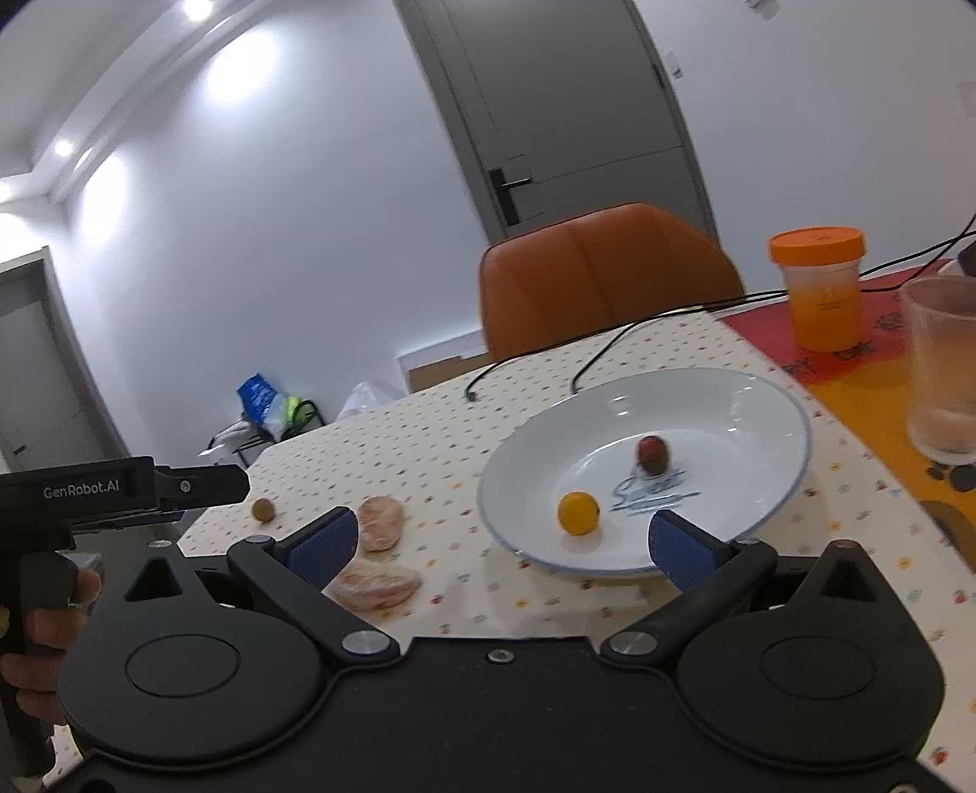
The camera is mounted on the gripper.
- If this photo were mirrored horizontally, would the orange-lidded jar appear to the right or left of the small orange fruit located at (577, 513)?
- left
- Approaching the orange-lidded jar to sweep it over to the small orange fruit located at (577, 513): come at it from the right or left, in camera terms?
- right
